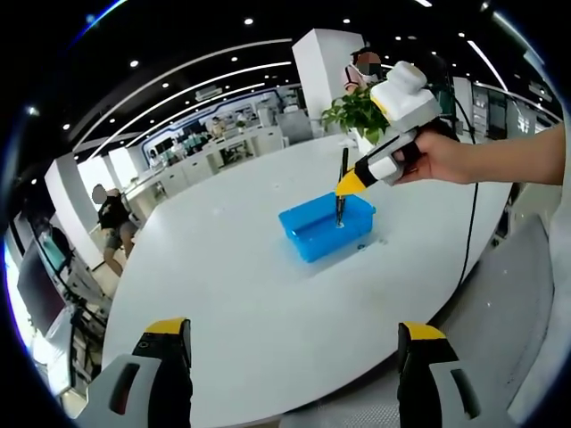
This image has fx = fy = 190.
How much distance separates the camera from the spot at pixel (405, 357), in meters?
0.065 m.

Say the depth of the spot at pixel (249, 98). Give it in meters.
4.400 m.

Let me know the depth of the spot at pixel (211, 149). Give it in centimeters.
237.5 cm.

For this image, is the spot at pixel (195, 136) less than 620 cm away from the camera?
Yes.

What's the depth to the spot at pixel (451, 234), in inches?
12.0 in.

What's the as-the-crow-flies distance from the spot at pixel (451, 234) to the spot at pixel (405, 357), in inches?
14.7 in.

